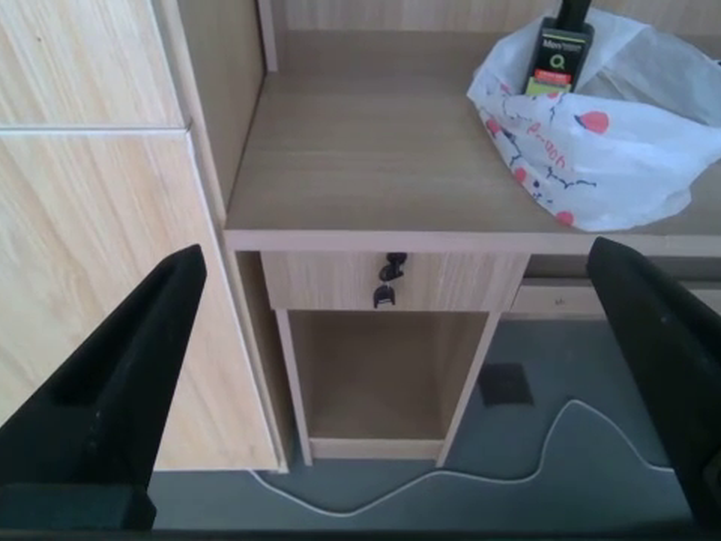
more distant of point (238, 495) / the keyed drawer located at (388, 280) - point (238, 495)
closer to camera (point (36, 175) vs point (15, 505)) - point (15, 505)
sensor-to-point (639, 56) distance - 0.600 metres
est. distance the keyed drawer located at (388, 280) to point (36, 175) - 0.338 metres
